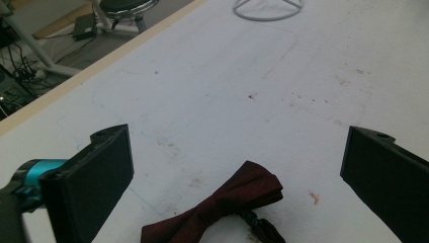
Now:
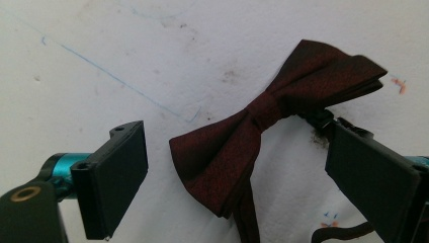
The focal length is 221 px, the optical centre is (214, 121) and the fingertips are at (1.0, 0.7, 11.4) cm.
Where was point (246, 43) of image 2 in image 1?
[210, 159]
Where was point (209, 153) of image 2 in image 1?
[165, 239]
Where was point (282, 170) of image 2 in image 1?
out of view
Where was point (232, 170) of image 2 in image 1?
out of view
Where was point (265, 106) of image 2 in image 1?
[208, 206]
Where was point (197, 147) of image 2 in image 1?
[158, 234]
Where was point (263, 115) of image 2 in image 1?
[206, 212]
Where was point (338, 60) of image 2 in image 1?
[264, 176]
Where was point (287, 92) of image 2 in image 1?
[223, 197]
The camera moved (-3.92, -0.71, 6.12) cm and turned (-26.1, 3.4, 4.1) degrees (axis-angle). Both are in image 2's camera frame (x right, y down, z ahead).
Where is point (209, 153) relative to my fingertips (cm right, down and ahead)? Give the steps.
Match in image 1: (165, 239)
Lens distortion: small
Corrected for the turn = (165, 239) rotated by (26.1, -3.4, -4.1) degrees = (162, 133)
Parallax in x = 162 - 209 = -47 px
Pixels from centre = 162 - 214 = -52 px
Depth = (focal length · move right - pixels from centre · move ahead) / parallax = (221 · (-3.92) - (-52) · 6.12) / (-47) = (-866.32 - (-318.24)) / (-47) = -548.08 / (-47) = 11.7 cm
Right of the camera = (x - centre x) · depth / focal length = (209 - 214) · 11.7 / 221 = -0.3 cm
Down from the camera = (y - centre y) · depth / focal length = (153 - 121) · 11.7 / 221 = 1.7 cm
Offset = (right, down, depth) - fingertips = (-0.3, 1.7, 11.7) - (1.0, 0.7, 11.4) = (-1.3, 1.0, 0.3) cm
Would the fingertips close on that exact spot? maybe
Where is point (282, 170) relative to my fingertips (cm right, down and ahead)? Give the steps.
Match in image 1: out of view, so can't triangulate
Estimated depth ≈ 13.6 cm
Right of the camera = (x - centre x) · depth / focal length = (282 - 214) · 13.6 / 221 = 4.2 cm
Down from the camera = (y - centre y) · depth / focal length = (170 - 121) · 13.6 / 221 = 3.0 cm
Offset = (right, down, depth) - fingertips = (4.2, 3.0, 13.6) - (1.0, 0.7, 11.4) = (3.2, 2.3, 2.2) cm
Would the fingertips close on that exact spot? no
